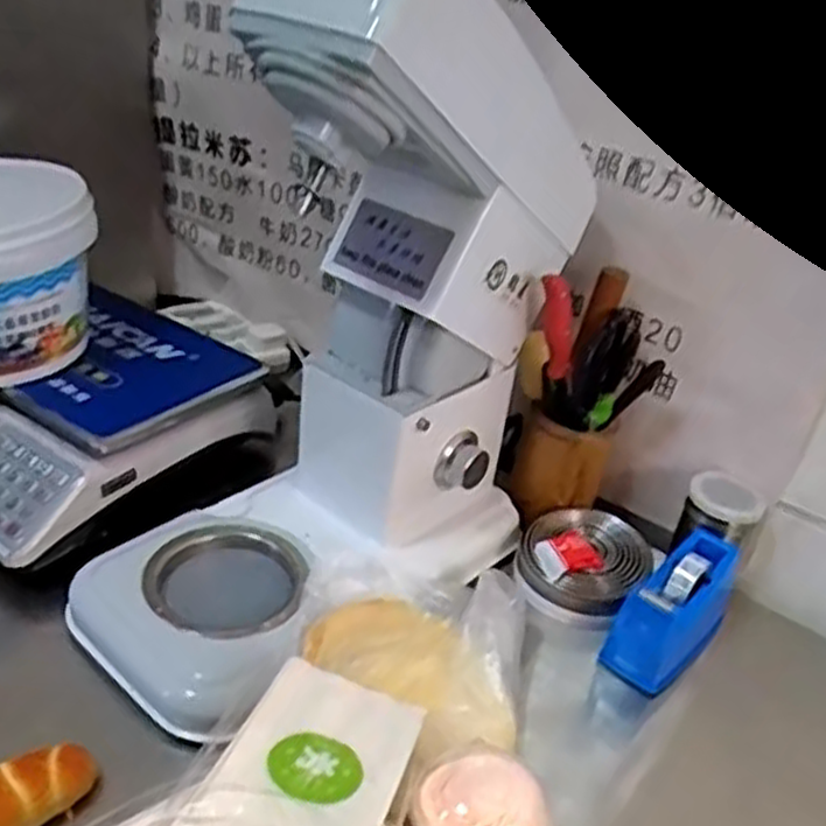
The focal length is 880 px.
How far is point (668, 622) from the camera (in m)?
0.748
